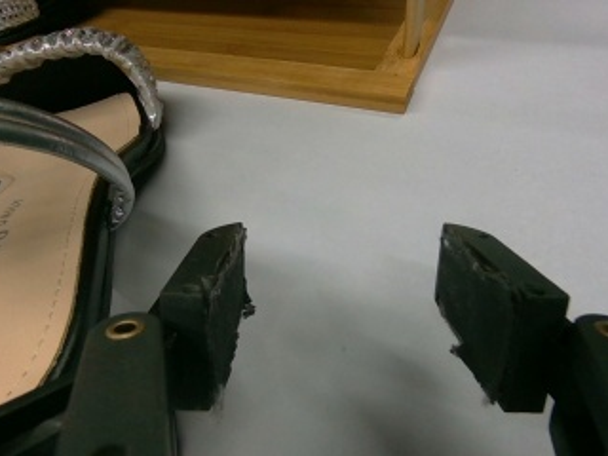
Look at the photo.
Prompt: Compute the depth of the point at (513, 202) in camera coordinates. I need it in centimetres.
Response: 16 cm.

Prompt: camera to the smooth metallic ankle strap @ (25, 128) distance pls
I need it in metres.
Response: 0.09 m.

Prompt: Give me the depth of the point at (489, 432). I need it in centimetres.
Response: 11 cm.

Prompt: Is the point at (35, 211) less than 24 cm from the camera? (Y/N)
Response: Y.

